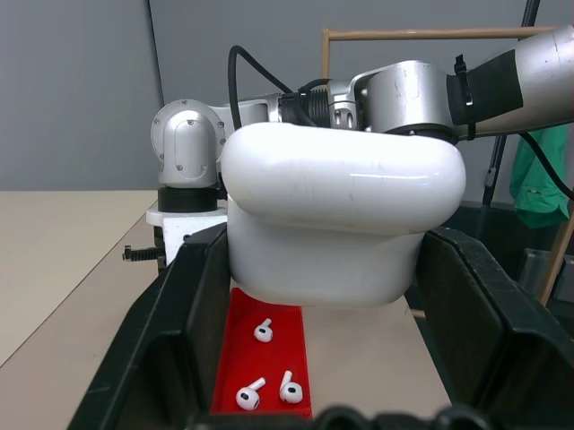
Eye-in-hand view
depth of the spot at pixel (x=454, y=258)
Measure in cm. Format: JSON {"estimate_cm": 7.7}
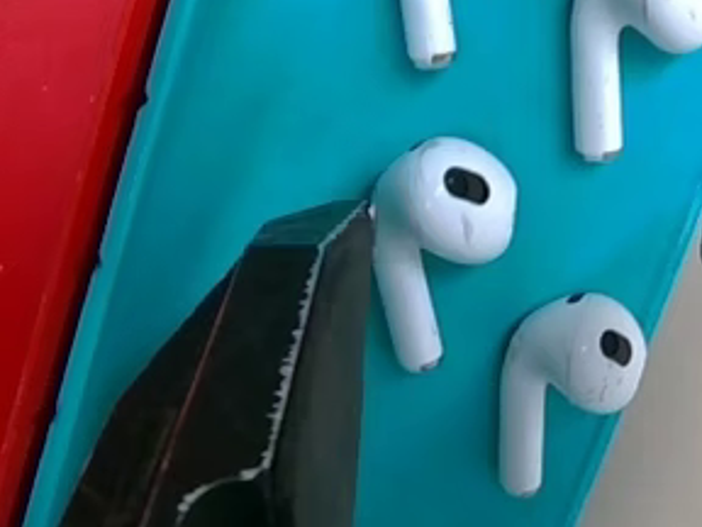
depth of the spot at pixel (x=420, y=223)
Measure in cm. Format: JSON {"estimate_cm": 11.2}
